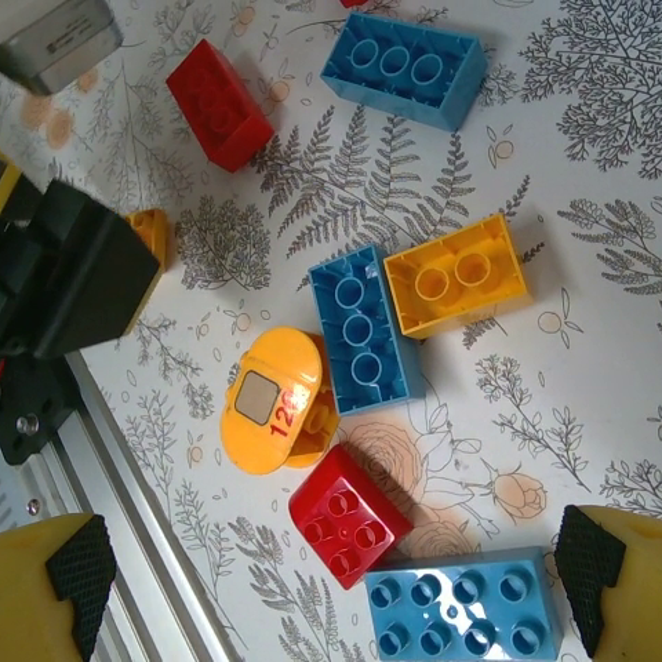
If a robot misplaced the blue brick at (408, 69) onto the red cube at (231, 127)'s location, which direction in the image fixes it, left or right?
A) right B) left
A)
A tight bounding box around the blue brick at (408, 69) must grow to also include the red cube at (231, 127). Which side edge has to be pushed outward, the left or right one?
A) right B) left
B)
